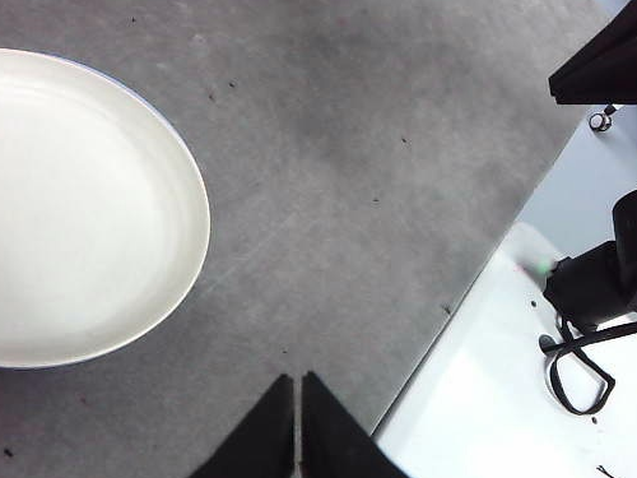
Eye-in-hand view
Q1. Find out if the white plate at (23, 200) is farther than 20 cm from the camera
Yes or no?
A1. yes

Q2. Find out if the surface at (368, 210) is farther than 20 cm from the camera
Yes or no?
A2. yes

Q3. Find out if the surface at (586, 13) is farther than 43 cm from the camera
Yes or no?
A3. yes

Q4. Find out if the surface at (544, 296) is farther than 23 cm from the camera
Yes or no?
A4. yes

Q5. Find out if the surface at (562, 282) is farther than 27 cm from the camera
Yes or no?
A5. yes

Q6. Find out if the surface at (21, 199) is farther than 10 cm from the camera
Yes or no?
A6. yes

